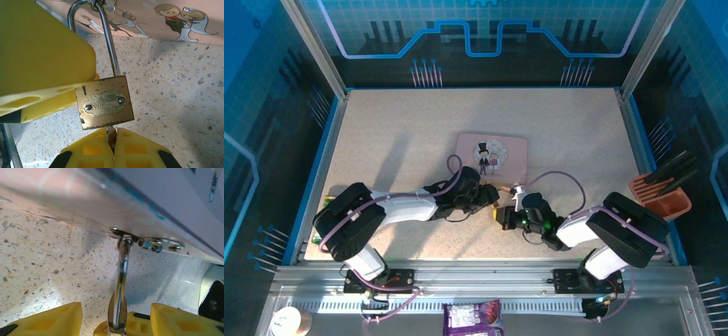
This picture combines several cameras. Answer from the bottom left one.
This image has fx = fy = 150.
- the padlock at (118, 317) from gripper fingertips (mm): 5
